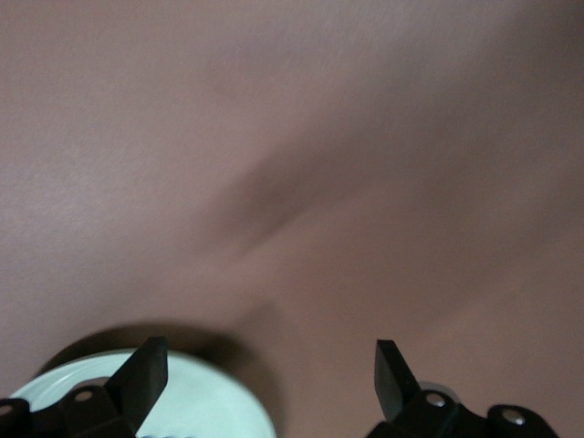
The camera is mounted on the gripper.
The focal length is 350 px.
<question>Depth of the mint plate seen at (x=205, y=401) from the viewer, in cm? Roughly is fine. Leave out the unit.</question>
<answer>27</answer>
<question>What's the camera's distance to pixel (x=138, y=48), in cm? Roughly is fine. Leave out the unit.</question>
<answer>20</answer>
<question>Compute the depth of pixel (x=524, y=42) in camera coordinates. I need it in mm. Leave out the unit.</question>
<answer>240</answer>
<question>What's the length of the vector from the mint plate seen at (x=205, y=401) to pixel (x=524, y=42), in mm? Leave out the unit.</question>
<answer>344</answer>
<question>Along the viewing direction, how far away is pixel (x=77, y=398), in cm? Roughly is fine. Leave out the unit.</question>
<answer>10</answer>
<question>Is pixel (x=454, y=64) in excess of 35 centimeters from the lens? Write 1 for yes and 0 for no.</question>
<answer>0</answer>
